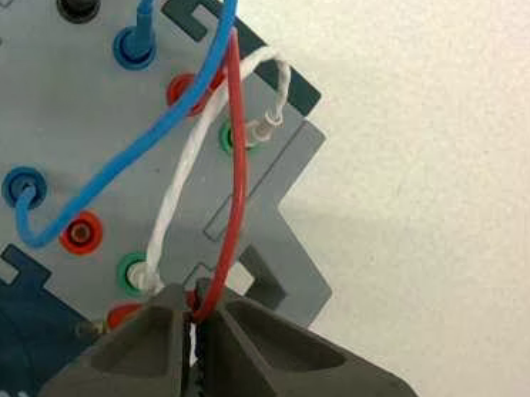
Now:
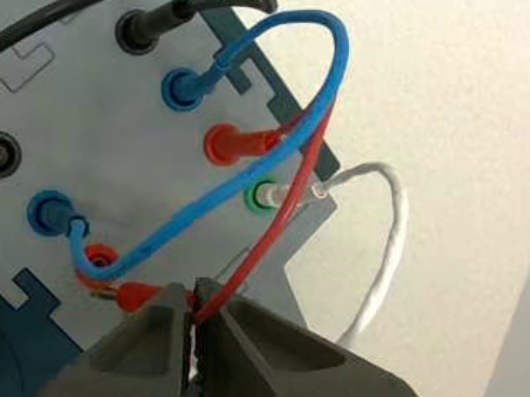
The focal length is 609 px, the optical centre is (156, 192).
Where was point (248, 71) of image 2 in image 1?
[202, 18]
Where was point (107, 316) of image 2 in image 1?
[97, 277]
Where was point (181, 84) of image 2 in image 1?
[127, 43]
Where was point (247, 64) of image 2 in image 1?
[200, 12]
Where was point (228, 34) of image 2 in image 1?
out of view
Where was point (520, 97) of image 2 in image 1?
out of view
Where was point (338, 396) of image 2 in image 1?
on the gripper
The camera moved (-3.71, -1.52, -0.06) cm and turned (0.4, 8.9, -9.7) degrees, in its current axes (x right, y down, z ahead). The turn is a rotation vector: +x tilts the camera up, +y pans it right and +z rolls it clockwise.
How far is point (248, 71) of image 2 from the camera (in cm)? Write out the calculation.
Same point in image 1: (202, 18)
Lens distortion: small
Without the rotation = (202, 18) rotated by (-0.4, -8.9, 9.7) degrees = (136, 25)
Shift in x = 136 - 248 = -112 px
Pixels from centre = 136 - 156 = -20 px
Depth = (focal length * move right - pixels from centre * move ahead) / shift = (609 * (-3.71) - (-20) * (-0.06)) / (-112) = (-2259.39 - 1.2) / (-112) = -2260.59 / (-112) = 20.2 cm
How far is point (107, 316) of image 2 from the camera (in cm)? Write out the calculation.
Same point in image 1: (97, 277)
Lens distortion: small
Without the rotation = (97, 277) rotated by (-0.4, -8.9, 9.7) degrees = (-15, 264)
Shift in x = -15 - 107 = -122 px
Pixels from centre = -15 - 156 = -171 px
Depth = (focal length * move right - pixels from centre * move ahead) / shift = (609 * (-3.71) - (-171) * (-0.06)) / (-122) = (-2259.39 - 10.26) / (-122) = -2269.65 / (-122) = 18.6 cm
